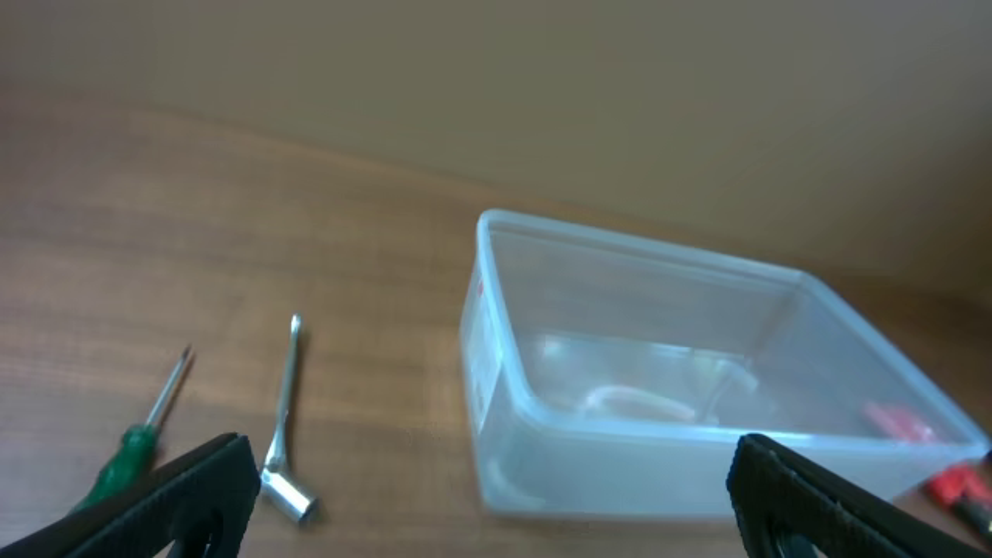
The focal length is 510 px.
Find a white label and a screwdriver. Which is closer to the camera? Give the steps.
White label: at (484, 354), depth ≈ 30.3 cm
Screwdriver: at (126, 467), depth ≈ 23.6 cm
Compare the depths: 23.6 < 30.3
Closer to the camera: screwdriver
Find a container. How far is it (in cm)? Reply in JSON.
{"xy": [653, 347], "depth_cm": 45.6}
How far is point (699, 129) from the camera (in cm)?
62.3
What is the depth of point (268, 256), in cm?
40.7
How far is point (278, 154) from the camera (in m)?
0.549
